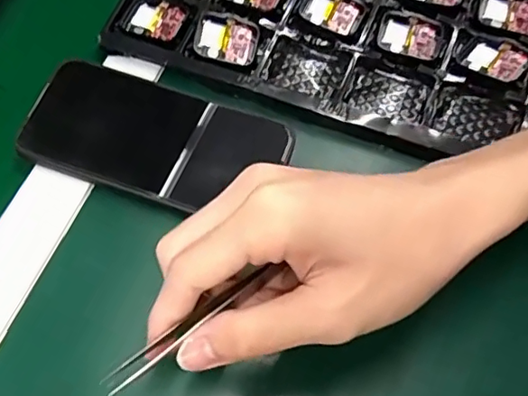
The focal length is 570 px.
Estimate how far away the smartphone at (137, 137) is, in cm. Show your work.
Edge pixels: (46, 86), (286, 163)
Physical size across the view ≈ 15.6 cm
Size in the image = sqrt((286 - 46)^2 + (163 - 86)^2) = 252 px
Depth = focal length * physical size / size in the image = 570 * 15.6 / 252 = 35.3 cm
